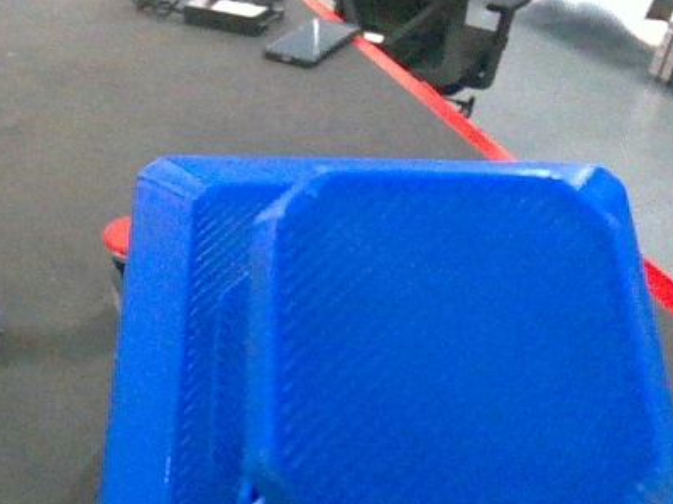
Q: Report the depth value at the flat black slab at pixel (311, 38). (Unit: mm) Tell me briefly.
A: Looks like 1021 millimeters.
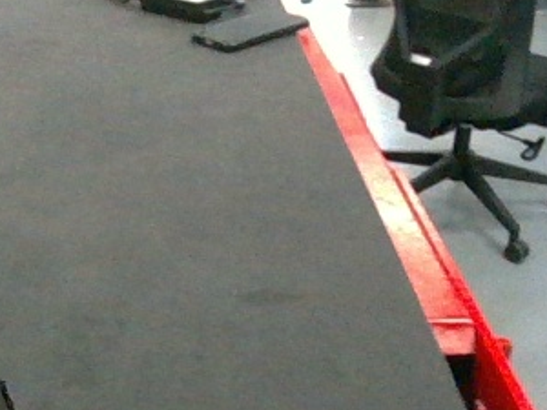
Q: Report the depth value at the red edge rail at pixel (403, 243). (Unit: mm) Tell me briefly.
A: Looks like 573 millimeters.
